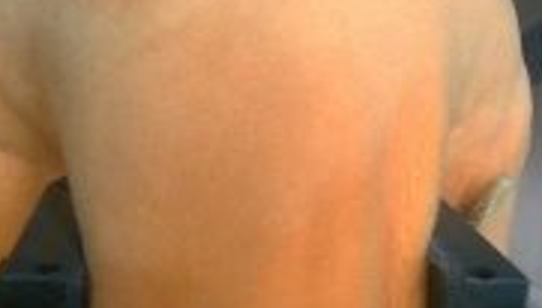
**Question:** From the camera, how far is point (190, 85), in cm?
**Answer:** 7.7 cm

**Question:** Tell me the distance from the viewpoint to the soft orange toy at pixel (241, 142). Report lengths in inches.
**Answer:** 3.0 in

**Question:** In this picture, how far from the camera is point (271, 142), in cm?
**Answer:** 7.6 cm

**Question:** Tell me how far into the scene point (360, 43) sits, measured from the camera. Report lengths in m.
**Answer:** 0.081 m

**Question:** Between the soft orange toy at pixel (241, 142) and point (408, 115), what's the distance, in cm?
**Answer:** 2.2 cm

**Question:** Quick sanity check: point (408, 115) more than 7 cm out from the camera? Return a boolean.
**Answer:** true

